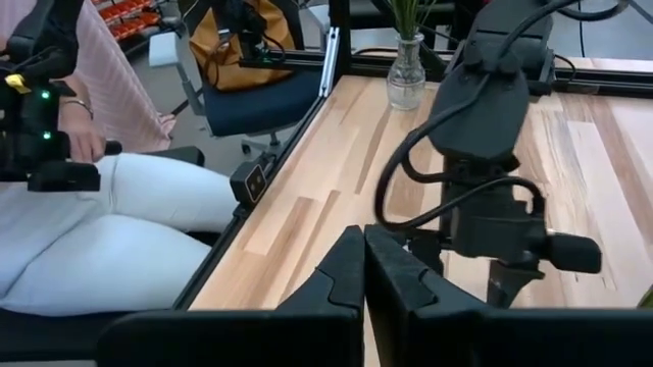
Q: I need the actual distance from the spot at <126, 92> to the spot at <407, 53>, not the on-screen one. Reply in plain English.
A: approx 1.84 metres
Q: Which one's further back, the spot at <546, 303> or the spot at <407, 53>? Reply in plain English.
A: The spot at <407, 53> is the more distant one.
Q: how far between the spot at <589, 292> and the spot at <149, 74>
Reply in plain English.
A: That's roughly 3.41 metres.
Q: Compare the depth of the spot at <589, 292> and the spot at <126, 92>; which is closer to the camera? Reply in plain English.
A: That's the spot at <589, 292>.
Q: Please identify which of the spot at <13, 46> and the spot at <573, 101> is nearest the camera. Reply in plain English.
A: Looks like the spot at <13, 46>.
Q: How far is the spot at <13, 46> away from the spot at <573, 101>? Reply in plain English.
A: ~0.91 metres
